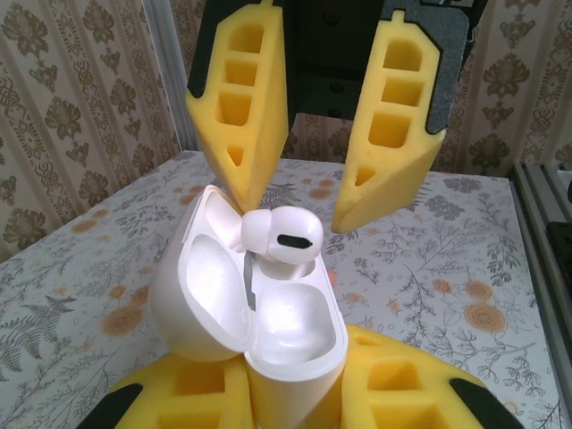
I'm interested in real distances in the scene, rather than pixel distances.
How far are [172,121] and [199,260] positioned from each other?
85.8 cm

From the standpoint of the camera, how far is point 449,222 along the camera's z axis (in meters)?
0.513

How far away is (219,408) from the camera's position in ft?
0.187

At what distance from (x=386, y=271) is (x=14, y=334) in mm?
445

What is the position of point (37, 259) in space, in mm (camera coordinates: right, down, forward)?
(-379, 67, 519)

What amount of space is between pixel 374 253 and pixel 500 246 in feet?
0.538

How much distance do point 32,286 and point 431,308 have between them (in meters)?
0.511

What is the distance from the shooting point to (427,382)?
0.061m

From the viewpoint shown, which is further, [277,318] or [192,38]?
[192,38]

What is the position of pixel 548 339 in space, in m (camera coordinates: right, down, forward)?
(0.253, 0.121, 0.336)

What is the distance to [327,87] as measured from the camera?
0.155 meters

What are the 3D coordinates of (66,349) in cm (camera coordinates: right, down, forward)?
(-24.1, 14.5, 37.4)

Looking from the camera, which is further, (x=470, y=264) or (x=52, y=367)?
(x=470, y=264)

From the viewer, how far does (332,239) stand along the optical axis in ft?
1.650

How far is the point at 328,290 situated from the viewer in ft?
0.276

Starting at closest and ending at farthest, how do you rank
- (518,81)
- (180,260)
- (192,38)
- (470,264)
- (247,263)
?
(180,260) < (247,263) < (470,264) < (518,81) < (192,38)

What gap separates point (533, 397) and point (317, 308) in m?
0.317

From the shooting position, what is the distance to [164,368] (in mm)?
69

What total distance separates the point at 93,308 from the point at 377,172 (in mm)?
438

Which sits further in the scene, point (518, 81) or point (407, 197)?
point (518, 81)

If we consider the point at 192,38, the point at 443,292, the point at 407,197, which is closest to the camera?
the point at 407,197

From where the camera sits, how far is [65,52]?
58.7cm

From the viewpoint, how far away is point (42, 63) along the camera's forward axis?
0.554 m
